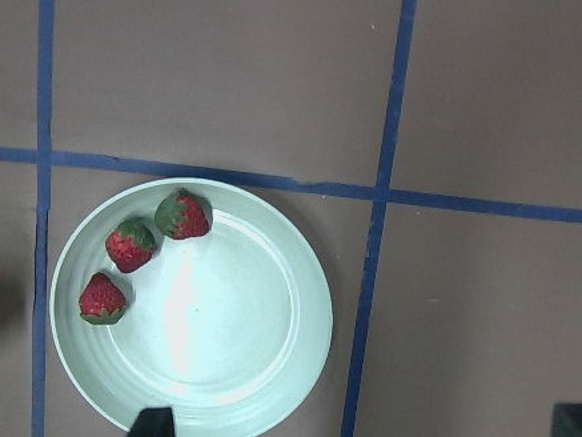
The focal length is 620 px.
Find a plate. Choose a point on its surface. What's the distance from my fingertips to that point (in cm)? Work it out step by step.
Where the fingertips would meet: at (361, 419), depth ~ 15.9 cm
Plate: at (240, 337), depth ~ 45.2 cm
Forward = object depth - fingertip depth = 45.2 - 15.9 = 29.3 cm
Right of the fingertips ~ -6.7 cm
Down from the fingertips ~ 1.2 cm
Distance = sqrt(forward**2 + right**2 + down**2) = sqrt(29.3**2 + (-6.7)**2 + 1.2**2) = 30.1 cm
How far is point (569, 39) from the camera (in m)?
0.415
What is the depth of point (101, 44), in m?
0.414
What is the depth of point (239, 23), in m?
0.412
